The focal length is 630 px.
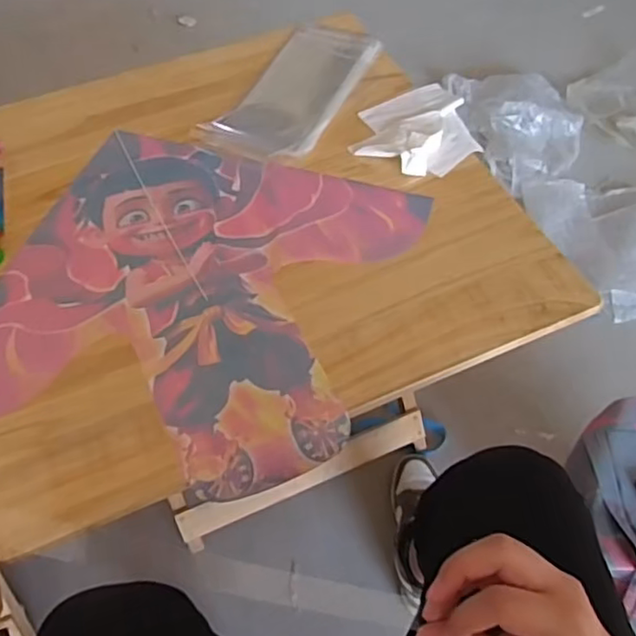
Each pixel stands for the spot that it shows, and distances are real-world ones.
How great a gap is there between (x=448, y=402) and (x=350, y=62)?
0.677 m

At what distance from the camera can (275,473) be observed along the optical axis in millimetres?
708

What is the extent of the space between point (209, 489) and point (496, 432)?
748mm

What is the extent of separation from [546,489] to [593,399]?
2.213 feet

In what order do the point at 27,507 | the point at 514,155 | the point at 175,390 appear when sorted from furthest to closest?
the point at 514,155, the point at 175,390, the point at 27,507

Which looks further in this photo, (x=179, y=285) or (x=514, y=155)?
(x=514, y=155)

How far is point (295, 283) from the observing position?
831 mm

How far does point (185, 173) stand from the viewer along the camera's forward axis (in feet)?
3.152

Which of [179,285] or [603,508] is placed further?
[179,285]

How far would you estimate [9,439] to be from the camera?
720 mm

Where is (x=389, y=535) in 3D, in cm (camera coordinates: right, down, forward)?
(13.0, 39.6, 111.2)

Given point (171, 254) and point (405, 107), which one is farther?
point (405, 107)

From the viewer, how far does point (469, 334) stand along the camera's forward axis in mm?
779

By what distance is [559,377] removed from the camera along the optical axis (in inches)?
49.33

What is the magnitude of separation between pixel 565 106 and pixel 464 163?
93.3 centimetres

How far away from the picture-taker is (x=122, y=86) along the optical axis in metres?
1.083

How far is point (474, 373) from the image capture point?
127.5 centimetres

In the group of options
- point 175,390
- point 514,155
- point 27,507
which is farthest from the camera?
point 514,155

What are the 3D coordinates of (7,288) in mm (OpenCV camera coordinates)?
(-409, -37, 838)

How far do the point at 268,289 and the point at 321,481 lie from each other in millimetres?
469

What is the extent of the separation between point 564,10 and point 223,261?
5.827 ft

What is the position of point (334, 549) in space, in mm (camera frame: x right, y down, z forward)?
(29, 418, 1105)

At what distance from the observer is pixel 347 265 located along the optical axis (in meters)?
0.855
